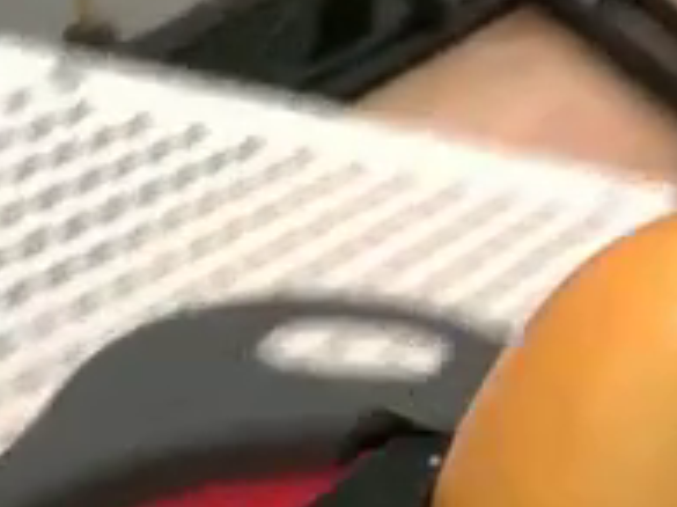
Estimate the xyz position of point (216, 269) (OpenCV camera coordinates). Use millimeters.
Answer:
(-31, 4, 316)

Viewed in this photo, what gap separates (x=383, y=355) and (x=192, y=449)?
0.127ft

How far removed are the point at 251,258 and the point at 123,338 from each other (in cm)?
11.4

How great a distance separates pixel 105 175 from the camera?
32.8cm

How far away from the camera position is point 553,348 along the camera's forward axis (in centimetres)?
7.6

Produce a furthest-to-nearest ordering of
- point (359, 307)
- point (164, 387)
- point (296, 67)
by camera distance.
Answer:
point (296, 67)
point (359, 307)
point (164, 387)

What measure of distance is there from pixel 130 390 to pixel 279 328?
30 mm

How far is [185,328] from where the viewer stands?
0.211 metres

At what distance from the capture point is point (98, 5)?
1.838 m

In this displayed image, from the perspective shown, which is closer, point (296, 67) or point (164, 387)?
point (164, 387)

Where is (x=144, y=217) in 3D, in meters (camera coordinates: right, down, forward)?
(-0.050, -0.010, 0.322)

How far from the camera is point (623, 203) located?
36.4 centimetres

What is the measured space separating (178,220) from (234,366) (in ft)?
0.414

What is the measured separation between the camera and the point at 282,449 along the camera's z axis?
0.200 metres

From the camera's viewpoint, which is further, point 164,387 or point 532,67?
point 532,67

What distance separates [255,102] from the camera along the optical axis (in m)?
0.358

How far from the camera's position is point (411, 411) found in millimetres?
201

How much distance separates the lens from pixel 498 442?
77mm

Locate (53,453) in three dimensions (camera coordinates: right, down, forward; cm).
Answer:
(-4.3, 3.1, 18.8)

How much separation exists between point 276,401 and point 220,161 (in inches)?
5.97

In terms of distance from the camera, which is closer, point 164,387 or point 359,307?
point 164,387

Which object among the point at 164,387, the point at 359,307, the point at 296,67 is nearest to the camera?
the point at 164,387

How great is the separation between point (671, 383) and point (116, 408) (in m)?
0.141
